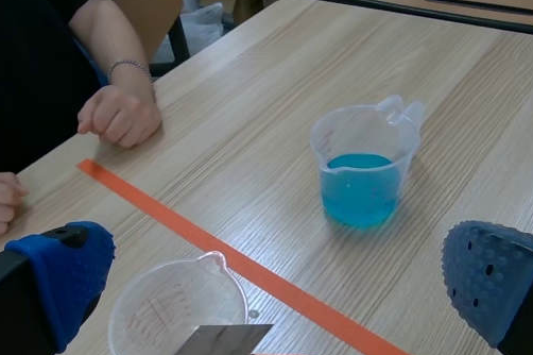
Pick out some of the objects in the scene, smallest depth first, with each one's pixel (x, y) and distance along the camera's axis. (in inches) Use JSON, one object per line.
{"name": "clear plastic measuring cup", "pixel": [363, 154], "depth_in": 16.9}
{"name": "white plastic bag", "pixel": [203, 27], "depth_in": 81.4}

